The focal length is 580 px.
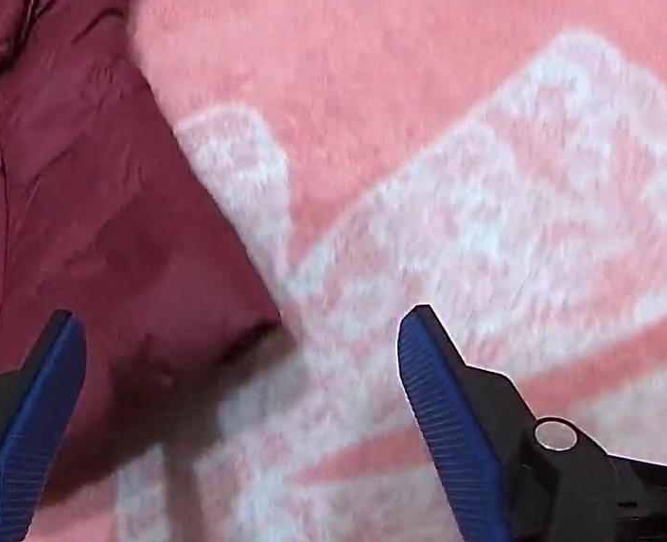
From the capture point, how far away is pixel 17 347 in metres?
0.149

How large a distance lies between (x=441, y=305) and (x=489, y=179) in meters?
0.039

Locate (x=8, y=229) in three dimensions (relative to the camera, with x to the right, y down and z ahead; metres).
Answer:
(-0.123, -0.013, 0.200)

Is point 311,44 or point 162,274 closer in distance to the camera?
point 162,274

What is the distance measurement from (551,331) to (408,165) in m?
0.067

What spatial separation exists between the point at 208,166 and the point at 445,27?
0.098 m

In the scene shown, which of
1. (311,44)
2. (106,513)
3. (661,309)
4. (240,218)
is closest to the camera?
(661,309)

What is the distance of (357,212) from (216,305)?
0.183 feet

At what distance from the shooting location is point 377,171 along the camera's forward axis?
174mm

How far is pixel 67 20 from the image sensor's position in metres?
0.265

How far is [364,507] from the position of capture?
13.1 cm

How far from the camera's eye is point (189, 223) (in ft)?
0.488

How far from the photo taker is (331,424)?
0.471ft

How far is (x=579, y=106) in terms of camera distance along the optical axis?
0.518 ft

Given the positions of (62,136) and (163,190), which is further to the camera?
(62,136)

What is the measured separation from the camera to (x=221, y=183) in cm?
19.5

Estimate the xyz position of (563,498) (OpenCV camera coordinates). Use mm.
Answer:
(31, 31, 70)

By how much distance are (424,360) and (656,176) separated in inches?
3.38

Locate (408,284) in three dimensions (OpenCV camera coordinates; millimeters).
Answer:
(20, 4, 154)

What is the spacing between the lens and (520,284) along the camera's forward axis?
0.467 ft

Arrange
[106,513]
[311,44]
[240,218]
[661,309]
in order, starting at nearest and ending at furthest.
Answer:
1. [661,309]
2. [106,513]
3. [240,218]
4. [311,44]

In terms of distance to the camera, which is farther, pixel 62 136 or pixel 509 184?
pixel 62 136

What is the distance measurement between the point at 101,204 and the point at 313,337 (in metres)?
0.079
